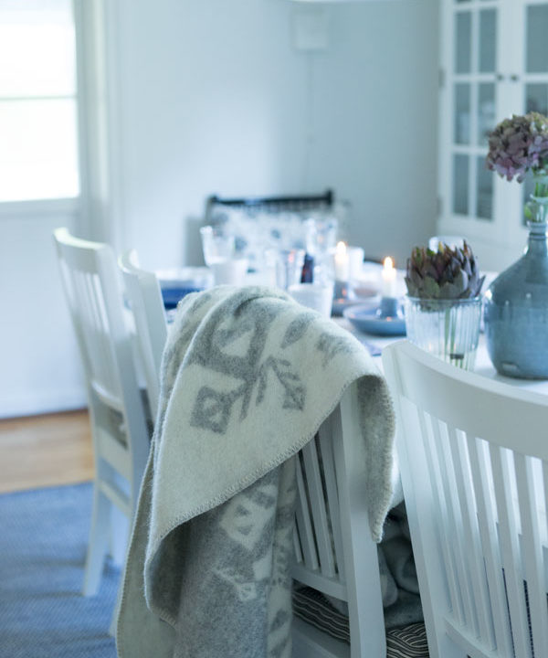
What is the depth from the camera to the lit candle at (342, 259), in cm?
240.2
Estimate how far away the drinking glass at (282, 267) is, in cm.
226.6
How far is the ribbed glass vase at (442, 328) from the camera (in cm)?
172.9
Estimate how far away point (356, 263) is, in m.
2.502
